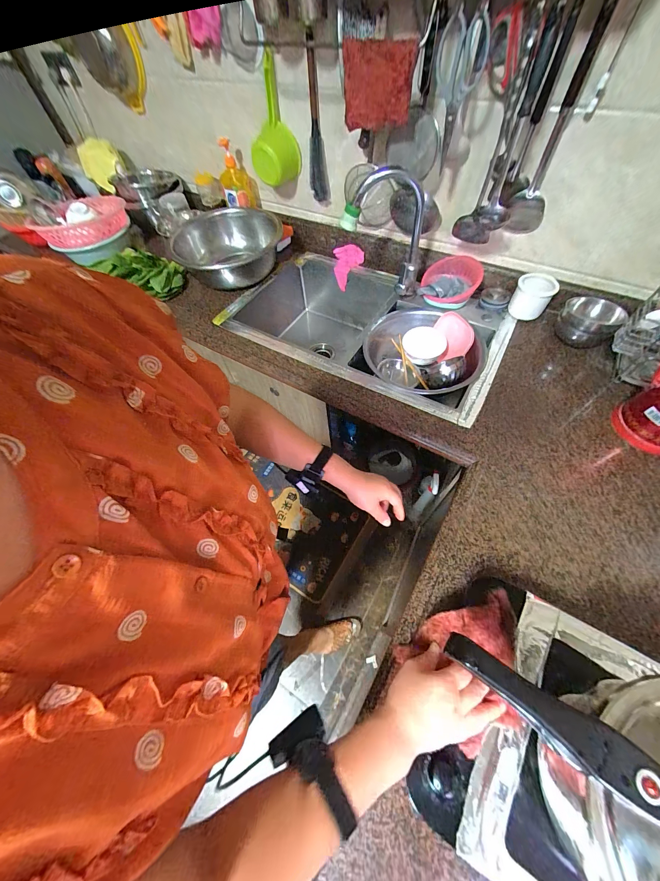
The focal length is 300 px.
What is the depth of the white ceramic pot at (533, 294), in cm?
86.6
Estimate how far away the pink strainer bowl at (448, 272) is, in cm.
92.2
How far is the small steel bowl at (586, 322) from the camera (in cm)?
80.0
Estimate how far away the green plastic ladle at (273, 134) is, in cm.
84.4
